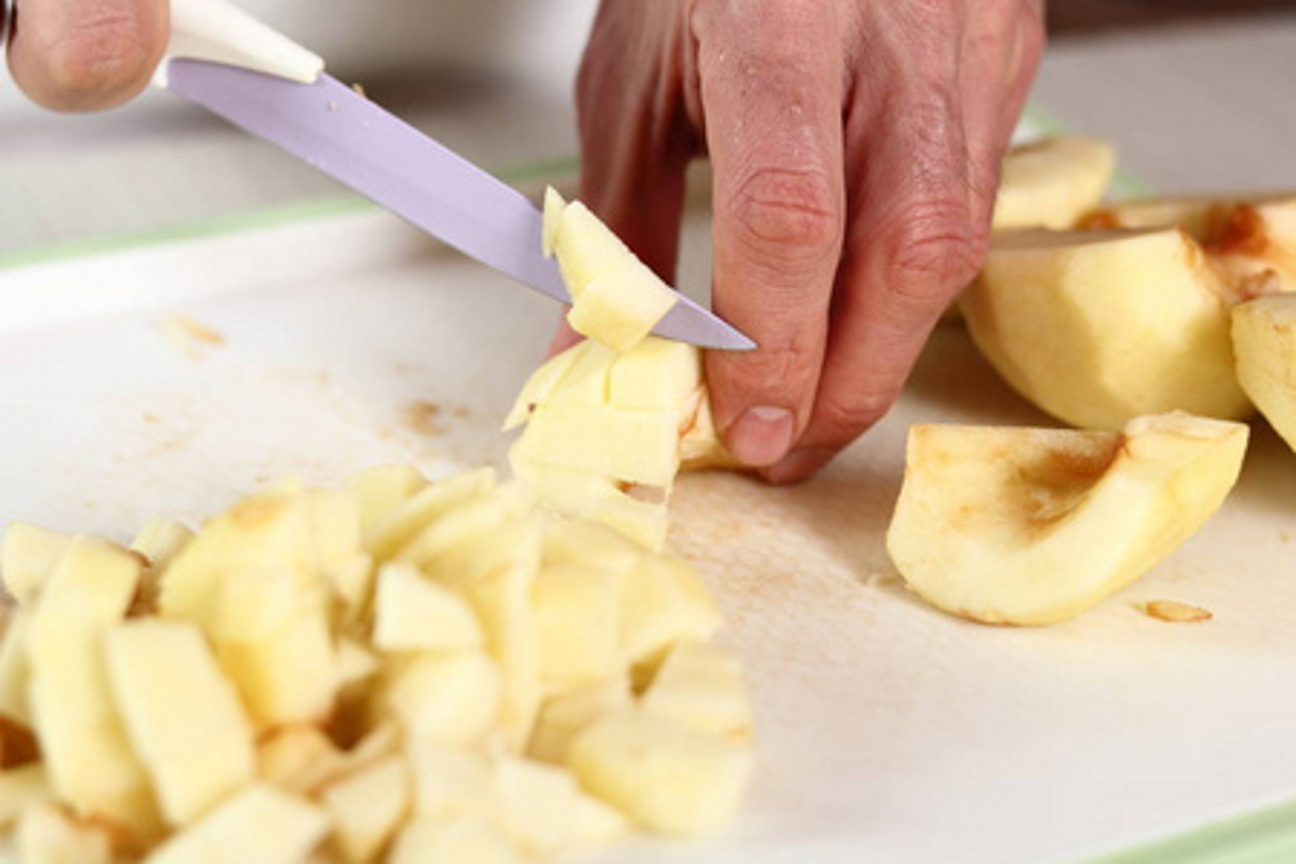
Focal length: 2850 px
<question>Tell me: the apple chunk near [1052, 511] or the surface at [162, 689], which is nearer the camera? Return JSON.</question>
<answer>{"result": "surface at [162, 689]"}</answer>
<question>What's the length of the vector from the apple chunk near [1052, 511] to the pale purple knife blade near [404, 177], in centimetres? Return JSON.</question>
<answer>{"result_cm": 12.8}</answer>
<question>Of the two, the pale purple knife blade near [404, 177] and the surface at [128, 194], which one is farther back? Return JSON.</question>
<answer>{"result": "surface at [128, 194]"}</answer>
<question>How far from the surface at [162, 689] is the surface at [128, 194], in centimetres? Return JSON.</question>
<answer>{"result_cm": 26.1}</answer>
